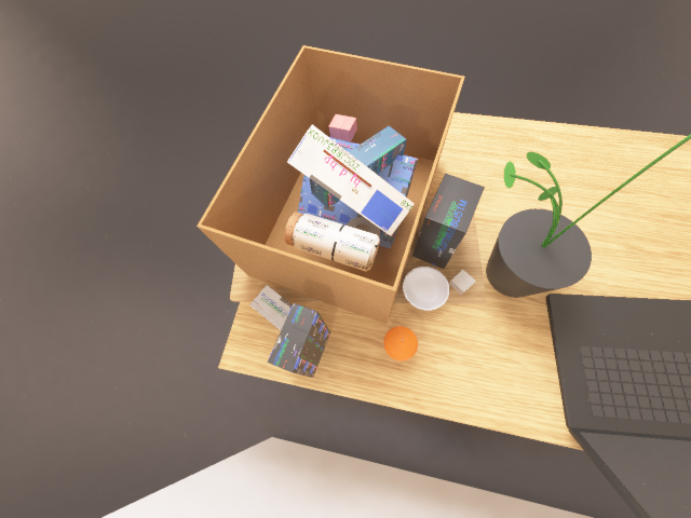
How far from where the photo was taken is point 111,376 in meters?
1.220

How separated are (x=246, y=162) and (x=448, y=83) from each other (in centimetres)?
37.5

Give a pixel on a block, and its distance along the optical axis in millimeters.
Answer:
(462, 282), 622 millimeters

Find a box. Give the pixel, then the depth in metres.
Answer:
(447, 220), 0.515 metres

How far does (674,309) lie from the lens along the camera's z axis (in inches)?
23.13

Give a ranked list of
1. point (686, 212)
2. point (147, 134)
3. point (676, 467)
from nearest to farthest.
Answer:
1. point (676, 467)
2. point (686, 212)
3. point (147, 134)

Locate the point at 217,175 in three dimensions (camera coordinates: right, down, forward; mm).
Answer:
(-605, -396, 1541)

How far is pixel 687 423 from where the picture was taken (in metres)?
0.520

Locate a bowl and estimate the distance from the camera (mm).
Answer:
(425, 288), 639 mm

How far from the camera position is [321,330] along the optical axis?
527 millimetres

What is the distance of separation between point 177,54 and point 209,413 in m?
1.948

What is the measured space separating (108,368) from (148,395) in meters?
0.202

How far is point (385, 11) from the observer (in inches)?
75.39

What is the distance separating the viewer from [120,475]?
1094 millimetres

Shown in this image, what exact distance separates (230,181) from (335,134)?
0.737 feet

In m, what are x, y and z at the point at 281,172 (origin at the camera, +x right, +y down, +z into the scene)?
(-0.132, -0.178, 0.668)

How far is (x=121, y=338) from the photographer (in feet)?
4.175

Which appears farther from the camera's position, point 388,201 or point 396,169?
point 396,169

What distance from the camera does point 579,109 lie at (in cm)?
155.1

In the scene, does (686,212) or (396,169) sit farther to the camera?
(686,212)
